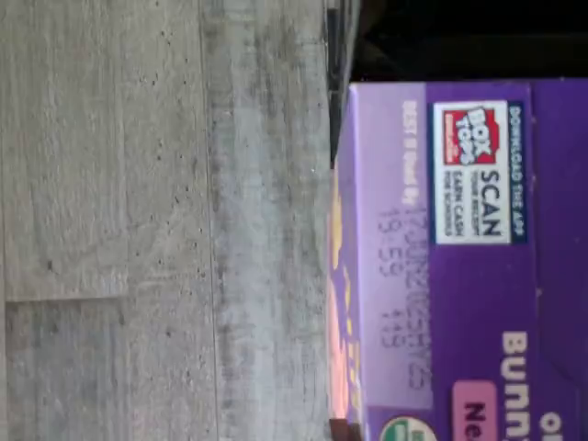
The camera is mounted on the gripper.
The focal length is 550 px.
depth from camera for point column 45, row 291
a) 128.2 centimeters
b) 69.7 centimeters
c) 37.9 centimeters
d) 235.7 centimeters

c

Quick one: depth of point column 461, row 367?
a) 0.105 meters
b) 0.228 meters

a

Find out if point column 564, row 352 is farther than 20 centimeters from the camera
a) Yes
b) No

b

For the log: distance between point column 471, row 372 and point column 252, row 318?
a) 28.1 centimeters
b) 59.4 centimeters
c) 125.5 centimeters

a

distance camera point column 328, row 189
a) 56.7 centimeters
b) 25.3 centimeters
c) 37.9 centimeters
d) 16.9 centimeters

c

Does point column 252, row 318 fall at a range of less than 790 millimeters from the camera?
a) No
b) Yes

b

